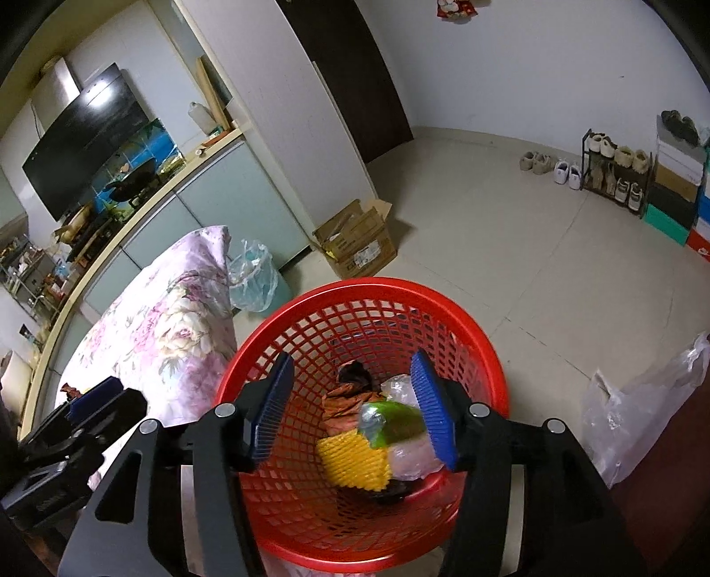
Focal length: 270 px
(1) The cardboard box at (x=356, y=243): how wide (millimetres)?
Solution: About 284 mm.
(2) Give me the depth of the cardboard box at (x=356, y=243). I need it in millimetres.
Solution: About 1062 mm.
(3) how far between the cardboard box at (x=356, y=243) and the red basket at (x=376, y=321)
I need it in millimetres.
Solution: About 861 mm.
